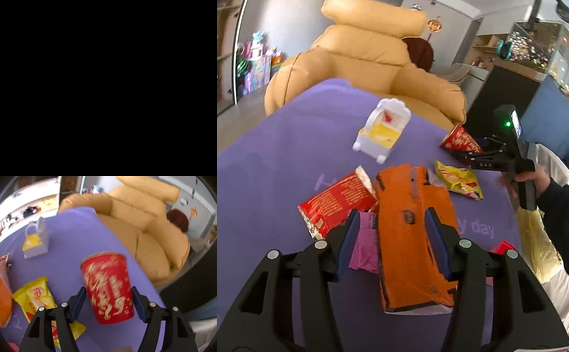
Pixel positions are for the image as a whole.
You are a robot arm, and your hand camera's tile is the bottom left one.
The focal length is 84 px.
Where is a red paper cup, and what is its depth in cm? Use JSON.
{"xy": [108, 287], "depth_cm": 8.5}
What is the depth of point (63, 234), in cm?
19.2
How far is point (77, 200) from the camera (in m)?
0.310
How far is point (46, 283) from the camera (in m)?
0.106
